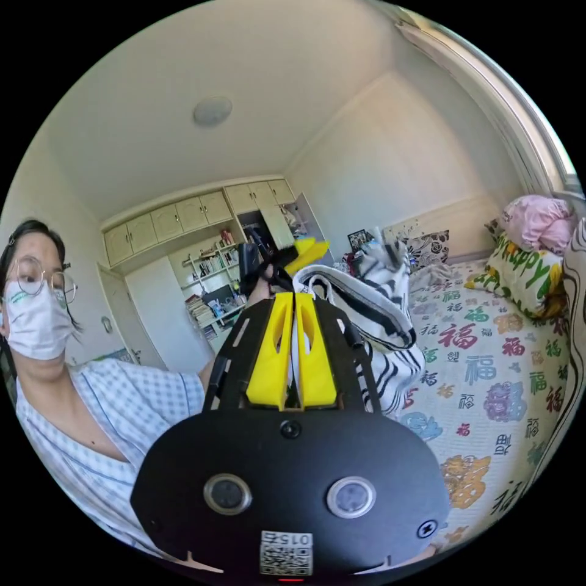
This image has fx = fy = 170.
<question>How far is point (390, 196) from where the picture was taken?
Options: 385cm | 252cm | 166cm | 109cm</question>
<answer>166cm</answer>
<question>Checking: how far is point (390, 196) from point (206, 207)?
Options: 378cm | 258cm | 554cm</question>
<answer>258cm</answer>
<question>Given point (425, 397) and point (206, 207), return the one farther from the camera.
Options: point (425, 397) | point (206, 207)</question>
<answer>point (206, 207)</answer>
